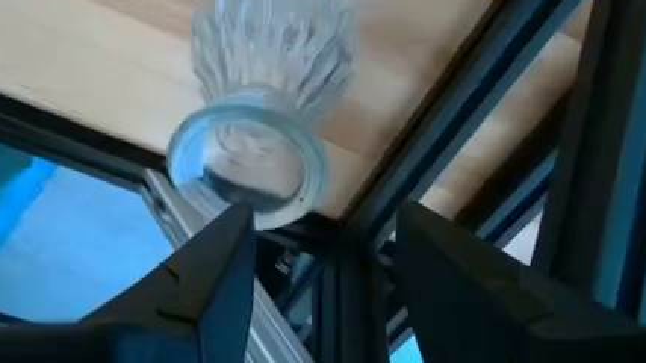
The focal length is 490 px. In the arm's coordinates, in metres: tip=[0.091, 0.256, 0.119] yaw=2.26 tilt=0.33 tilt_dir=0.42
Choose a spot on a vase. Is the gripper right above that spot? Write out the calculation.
Vase: at (273, 43)
Where the gripper would land: (338, 4)
Error right in the picture ~ -0.024 m
Error up in the picture ~ -0.009 m
Picture right, in the arm's axes = (cos(yaw), sin(yaw)) = (cos(2.26), sin(2.26)) = (-0.636, 0.772)
Picture up, in the arm's axes = (-sin(yaw), cos(yaw)) = (-0.772, -0.636)
Move = error right * picture right + error up * picture up = -0.024 * (-0.636, 0.772) + (-0.009) * (-0.772, -0.636) = (0.022, -0.013) m
New position = tip + move = (0.091, 0.256) + (0.022, -0.013) = (0.113, 0.243) m
Length of the move = sqrt(0.022**2 + (-0.013)**2) = 0.026 m
Lined up (within 0.02 m)? 0.026 >= 0.02, so no
